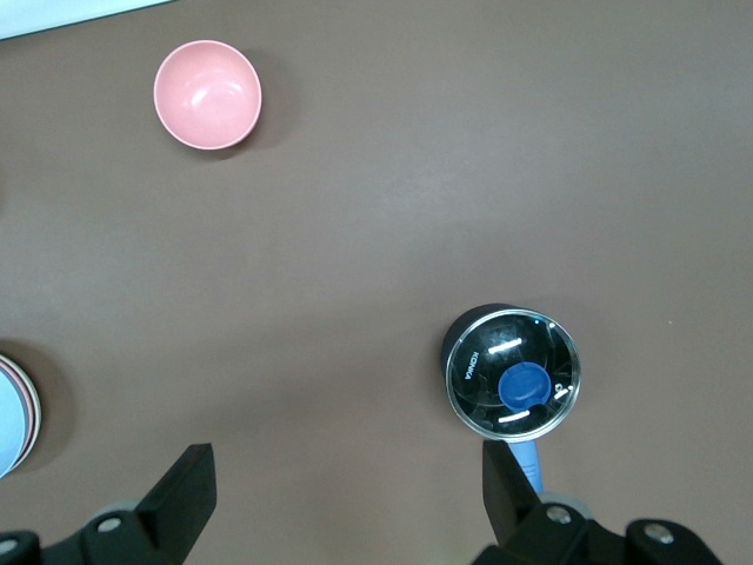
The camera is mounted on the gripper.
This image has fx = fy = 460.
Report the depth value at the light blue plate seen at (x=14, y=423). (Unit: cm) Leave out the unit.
61.7

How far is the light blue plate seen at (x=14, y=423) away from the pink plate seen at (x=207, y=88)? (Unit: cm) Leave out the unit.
52.7

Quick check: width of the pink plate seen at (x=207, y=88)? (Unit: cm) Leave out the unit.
13.5

